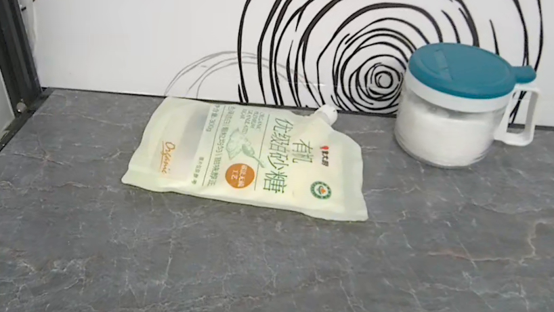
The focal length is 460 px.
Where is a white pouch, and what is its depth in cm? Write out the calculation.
Location: (238, 153)
Opposite edges: (144, 132), (362, 168)
Apparent size = √((362 - 144)² + (168 - 132)²) = 221 px
True size ≈ 20.4 cm
Distance from the camera = focal length · true size / apparent size = 460 · 20.4 / 221 = 42.5 cm
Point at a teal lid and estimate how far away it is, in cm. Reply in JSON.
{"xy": [454, 68], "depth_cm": 38.9}
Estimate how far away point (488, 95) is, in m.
0.37
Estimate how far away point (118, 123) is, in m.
0.48
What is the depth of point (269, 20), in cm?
51.0
